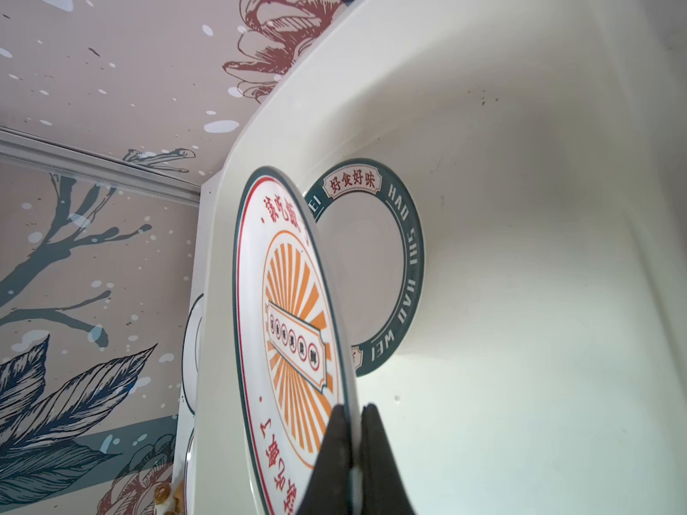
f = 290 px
(1) Distance of the spot at pixel column 481, row 153 from the lens?
Solution: 190 millimeters
(2) Estimate the camera's range to the spot at pixel column 357, row 180.
Solution: 259 millimeters
(3) Check whether the distance from the camera to the spot at pixel column 177, row 237 is below 1000 millimeters.
Solution: Yes
